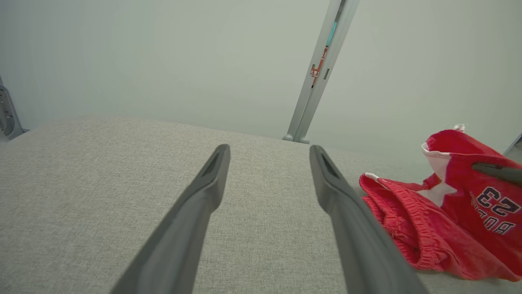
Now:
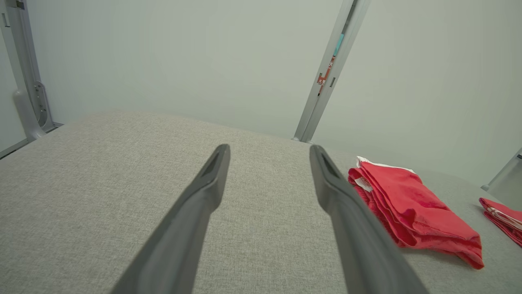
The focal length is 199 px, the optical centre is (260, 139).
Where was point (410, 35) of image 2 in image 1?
[408, 20]
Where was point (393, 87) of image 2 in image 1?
[390, 78]
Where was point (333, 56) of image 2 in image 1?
[326, 46]
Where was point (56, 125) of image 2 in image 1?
[24, 131]
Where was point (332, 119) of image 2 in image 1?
[327, 114]
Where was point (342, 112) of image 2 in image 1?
[337, 106]
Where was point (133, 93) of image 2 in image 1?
[108, 93]
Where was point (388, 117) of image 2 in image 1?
[384, 109]
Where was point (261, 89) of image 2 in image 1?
[249, 84]
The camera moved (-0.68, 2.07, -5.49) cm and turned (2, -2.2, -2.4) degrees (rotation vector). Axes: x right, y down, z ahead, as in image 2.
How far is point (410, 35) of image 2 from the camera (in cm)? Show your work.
Match in image 1: (408, 20)
Lens distortion: small
Corrected for the turn = (408, 20) rotated by (-2, 2.2, 2.4) degrees = (422, 32)
Parallax in x = 422 - 410 = 12 px
Pixels from centre = 422 - 260 = 162 px
Depth = (focal length * move right - pixels from centre * move ahead) / parallax = (199 * (-0.68) - 162 * (-5.49)) / 12 = (-135.32 - (-889.38)) / 12 = 754.06 / 12 = 62.8 cm
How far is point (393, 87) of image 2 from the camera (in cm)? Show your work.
Match in image 1: (390, 78)
Lens distortion: small
Corrected for the turn = (390, 78) rotated by (-2, 2.2, 2.4) degrees = (402, 90)
Parallax in x = 402 - 393 = 9 px, too small to triangulate
Depth by eye: about 71.3 cm
